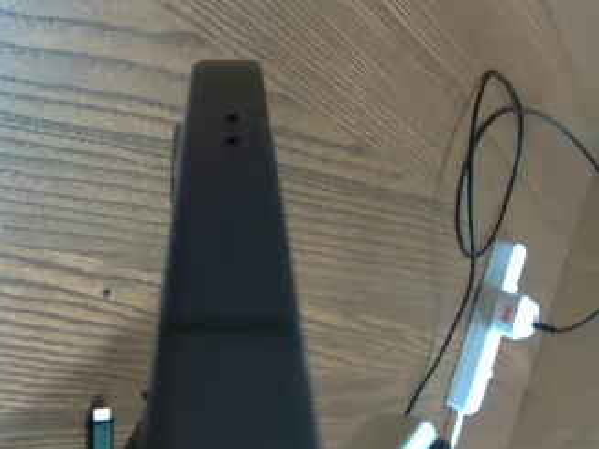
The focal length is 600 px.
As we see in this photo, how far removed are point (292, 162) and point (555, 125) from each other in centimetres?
58.5

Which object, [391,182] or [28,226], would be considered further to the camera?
[391,182]

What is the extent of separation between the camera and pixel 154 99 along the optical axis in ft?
0.90

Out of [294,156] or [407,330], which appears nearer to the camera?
[294,156]

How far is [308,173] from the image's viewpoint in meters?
0.39

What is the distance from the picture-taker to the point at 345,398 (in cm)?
51.6

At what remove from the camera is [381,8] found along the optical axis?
1.368 feet

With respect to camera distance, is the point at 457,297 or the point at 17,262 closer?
the point at 17,262

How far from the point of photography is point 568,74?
0.82m

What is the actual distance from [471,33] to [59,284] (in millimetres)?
439

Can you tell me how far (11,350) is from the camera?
24.2cm

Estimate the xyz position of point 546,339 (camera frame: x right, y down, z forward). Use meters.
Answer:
(0.417, 0.197, 1.080)

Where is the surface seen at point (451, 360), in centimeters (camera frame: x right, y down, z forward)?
(17.2, 15.6, 71.6)

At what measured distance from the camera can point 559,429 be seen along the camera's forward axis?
1043 mm

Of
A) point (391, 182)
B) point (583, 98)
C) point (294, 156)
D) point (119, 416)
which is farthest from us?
point (583, 98)

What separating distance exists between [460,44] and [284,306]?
51.4 centimetres

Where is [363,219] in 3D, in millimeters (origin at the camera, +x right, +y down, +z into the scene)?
(47, -4, 466)

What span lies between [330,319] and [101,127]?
10.35 inches

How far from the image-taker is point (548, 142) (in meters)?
0.82

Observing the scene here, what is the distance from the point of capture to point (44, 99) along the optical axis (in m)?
0.23

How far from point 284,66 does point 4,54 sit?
17.2cm

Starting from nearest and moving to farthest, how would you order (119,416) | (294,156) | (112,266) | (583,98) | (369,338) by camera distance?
(112,266), (119,416), (294,156), (369,338), (583,98)

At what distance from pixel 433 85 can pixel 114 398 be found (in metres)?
0.36
